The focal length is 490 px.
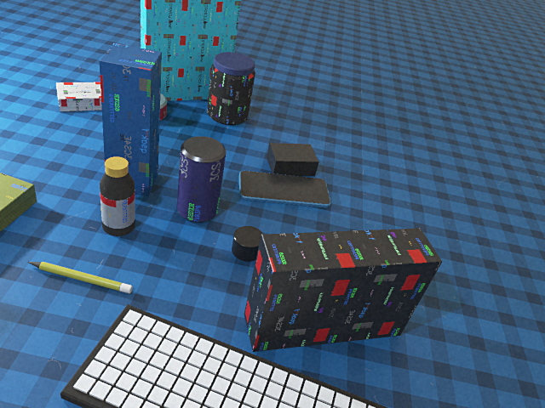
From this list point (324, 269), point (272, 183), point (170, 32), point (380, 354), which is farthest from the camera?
point (170, 32)

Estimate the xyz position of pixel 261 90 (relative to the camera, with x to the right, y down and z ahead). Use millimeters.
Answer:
(-27, -270, 1150)

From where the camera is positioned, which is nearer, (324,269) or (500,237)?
(324,269)

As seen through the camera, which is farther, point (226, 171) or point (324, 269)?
point (226, 171)

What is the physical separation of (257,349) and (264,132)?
1.722 feet

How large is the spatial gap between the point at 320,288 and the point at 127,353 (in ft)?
0.76

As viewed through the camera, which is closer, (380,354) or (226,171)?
(380,354)

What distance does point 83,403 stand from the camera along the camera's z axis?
0.50 meters

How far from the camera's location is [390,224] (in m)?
0.84

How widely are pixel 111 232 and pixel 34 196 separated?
0.436ft

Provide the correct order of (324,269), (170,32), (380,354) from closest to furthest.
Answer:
(324,269) → (380,354) → (170,32)

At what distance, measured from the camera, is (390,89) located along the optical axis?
4.216 ft

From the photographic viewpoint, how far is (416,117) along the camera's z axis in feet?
3.88

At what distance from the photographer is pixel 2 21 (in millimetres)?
1194

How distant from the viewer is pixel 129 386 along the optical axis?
0.52 meters

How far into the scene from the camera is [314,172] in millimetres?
906

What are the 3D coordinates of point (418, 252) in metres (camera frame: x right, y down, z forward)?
(0.172, 0.057, 0.570)

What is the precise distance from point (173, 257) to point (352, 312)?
0.876 feet

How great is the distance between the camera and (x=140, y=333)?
572 mm

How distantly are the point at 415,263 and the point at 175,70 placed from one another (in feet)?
2.19

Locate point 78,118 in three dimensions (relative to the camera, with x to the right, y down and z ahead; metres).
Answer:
(-0.370, -0.163, 0.926)

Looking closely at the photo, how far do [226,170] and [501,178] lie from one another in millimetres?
587

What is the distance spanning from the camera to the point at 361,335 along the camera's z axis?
633 mm
